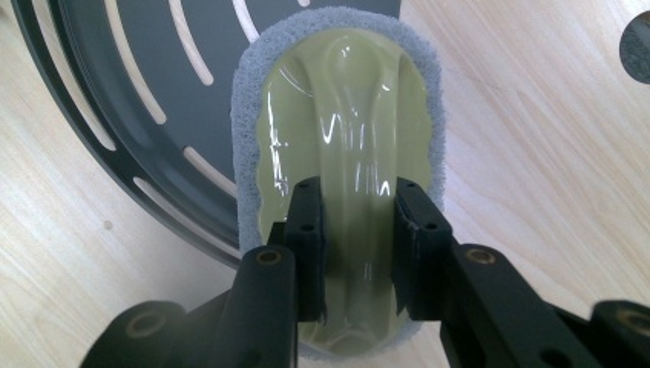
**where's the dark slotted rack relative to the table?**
The dark slotted rack is on top of the wooden table.

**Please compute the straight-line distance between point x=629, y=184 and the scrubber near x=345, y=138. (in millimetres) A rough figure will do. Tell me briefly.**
Straight-line distance, point x=629, y=184 to the scrubber near x=345, y=138: 255mm.

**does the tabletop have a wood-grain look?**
Yes, light wood grain.

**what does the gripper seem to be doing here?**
It seems to be gripping a sponge brush by its handle, either picking it up or placing it.

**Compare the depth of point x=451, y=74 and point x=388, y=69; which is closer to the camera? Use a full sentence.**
Of point x=451, y=74 and point x=388, y=69, the shallower in depth is point x=388, y=69.

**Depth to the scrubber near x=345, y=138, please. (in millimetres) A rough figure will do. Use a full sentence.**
From the look of it, the scrubber near x=345, y=138 is 90mm from the camera.

